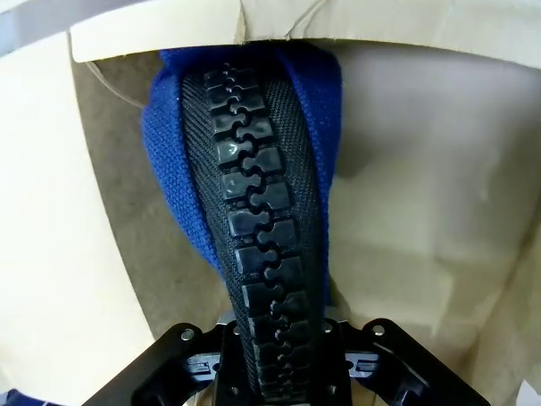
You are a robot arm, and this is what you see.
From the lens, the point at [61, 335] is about 6.0in away.
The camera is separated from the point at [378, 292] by 7.6in.
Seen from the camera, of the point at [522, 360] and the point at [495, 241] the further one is the point at [495, 241].
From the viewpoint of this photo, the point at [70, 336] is 6.1in away.
